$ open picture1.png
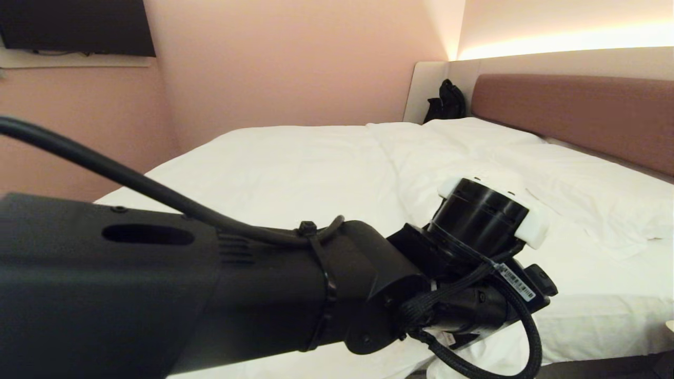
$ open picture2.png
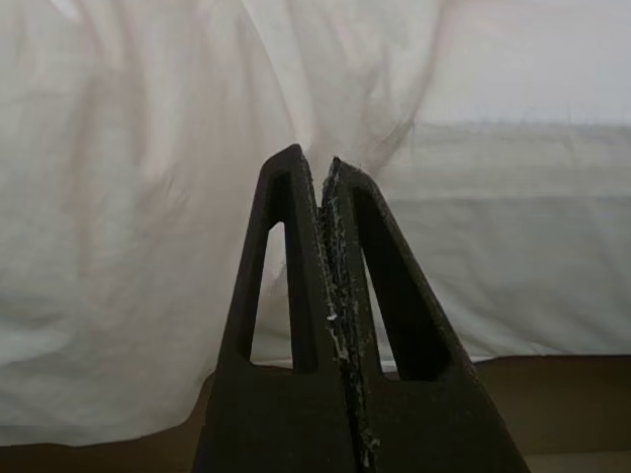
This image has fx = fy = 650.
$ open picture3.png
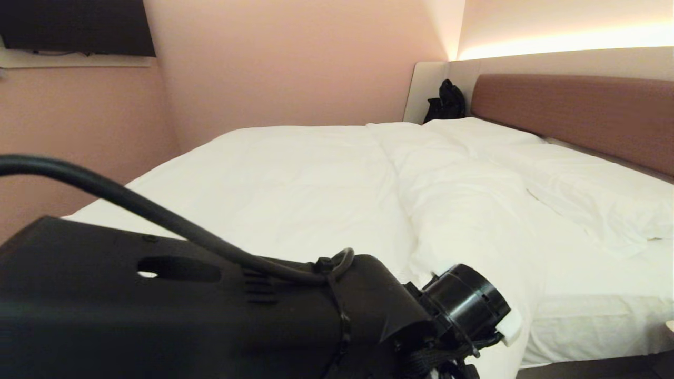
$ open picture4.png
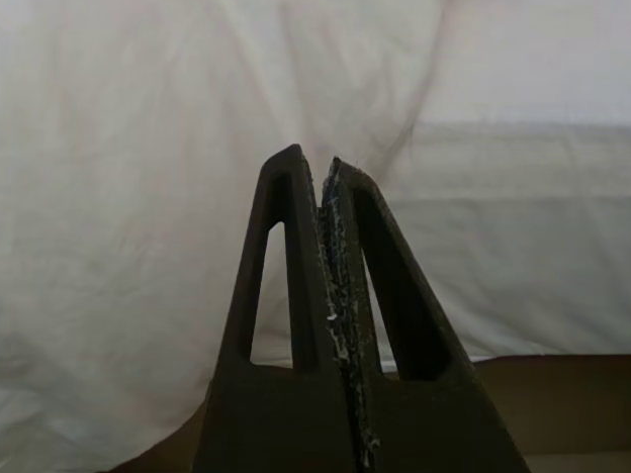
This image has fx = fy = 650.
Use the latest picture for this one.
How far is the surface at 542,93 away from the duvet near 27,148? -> Around 35.6 centimeters.
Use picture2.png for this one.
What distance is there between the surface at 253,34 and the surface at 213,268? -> 13.8 centimeters
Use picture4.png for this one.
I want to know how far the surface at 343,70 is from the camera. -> The depth is 41.9 centimeters.
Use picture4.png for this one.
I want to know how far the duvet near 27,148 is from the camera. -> I'd estimate 28.6 centimeters.
